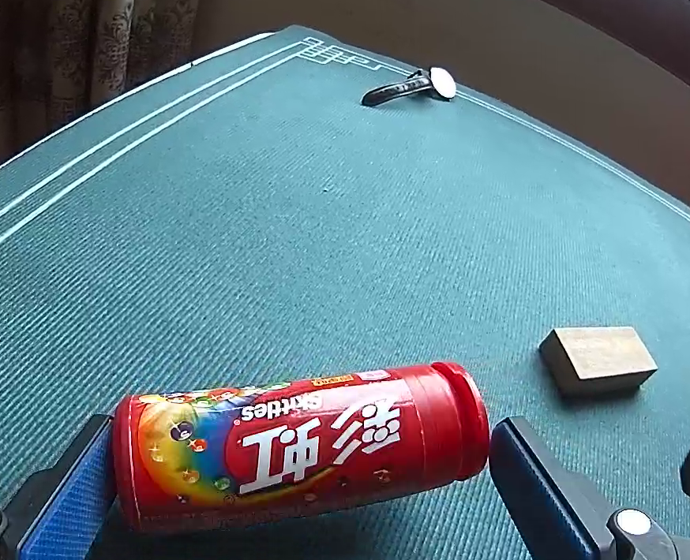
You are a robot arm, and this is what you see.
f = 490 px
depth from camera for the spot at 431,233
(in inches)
9.5 inches
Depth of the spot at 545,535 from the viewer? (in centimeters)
8.1 centimeters
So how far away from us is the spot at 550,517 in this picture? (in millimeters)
81 millimeters
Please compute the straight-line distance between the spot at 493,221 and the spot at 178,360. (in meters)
0.193 meters
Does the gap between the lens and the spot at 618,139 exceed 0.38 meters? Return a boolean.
true
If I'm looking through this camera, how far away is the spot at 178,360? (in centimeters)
15.0 centimeters
